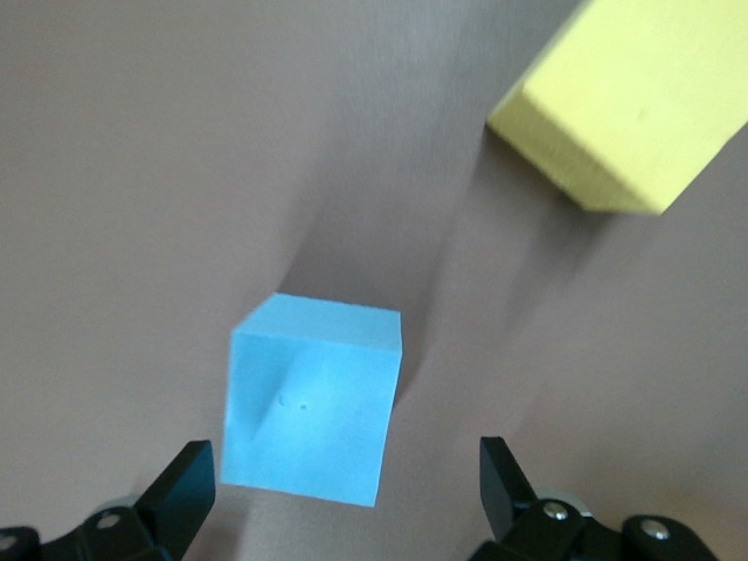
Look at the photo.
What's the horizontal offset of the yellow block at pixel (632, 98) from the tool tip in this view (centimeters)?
8.9 centimeters to the right
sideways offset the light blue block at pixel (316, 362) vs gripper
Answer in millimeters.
10 millimeters to the left
